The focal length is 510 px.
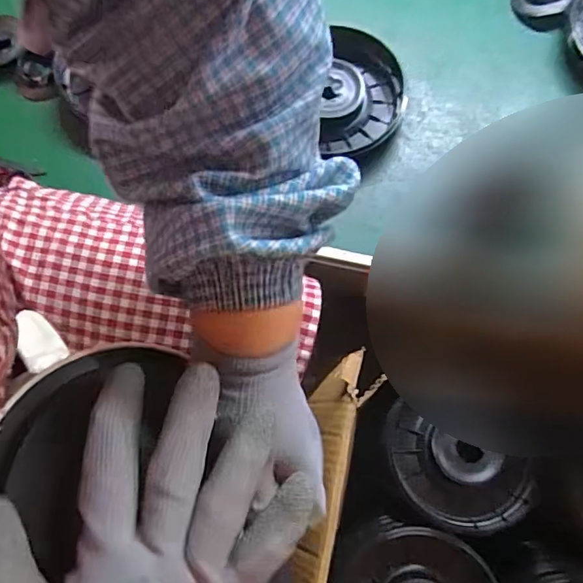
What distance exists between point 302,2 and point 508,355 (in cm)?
36.2

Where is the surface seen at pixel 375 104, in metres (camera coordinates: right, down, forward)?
(0.079, -0.173, 0.487)

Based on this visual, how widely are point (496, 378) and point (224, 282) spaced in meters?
0.327

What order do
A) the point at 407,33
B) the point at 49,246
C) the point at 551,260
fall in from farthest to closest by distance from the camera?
the point at 407,33
the point at 551,260
the point at 49,246

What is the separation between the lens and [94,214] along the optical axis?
15.01 inches

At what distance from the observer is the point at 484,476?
0.431m

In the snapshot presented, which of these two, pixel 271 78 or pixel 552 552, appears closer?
pixel 271 78

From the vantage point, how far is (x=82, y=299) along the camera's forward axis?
1.114ft

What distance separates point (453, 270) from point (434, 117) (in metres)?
0.158

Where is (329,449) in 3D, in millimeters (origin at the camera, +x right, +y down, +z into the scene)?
(35, 144, 454)

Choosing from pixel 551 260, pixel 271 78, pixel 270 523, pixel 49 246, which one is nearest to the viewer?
pixel 271 78

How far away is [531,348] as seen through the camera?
18.03 inches

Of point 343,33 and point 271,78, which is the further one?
point 343,33

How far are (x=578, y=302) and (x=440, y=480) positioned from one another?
0.197 metres

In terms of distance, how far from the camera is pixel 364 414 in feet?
1.751

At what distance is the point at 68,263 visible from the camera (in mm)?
347

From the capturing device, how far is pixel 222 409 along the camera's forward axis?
10.13 inches

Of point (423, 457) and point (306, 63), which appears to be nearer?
point (306, 63)

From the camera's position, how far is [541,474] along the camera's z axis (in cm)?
45.6

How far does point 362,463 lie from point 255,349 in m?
0.319

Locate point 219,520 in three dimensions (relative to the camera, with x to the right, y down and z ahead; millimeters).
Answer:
(-31, 101, 220)

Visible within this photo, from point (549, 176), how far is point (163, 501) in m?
0.361

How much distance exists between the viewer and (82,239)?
1.170ft
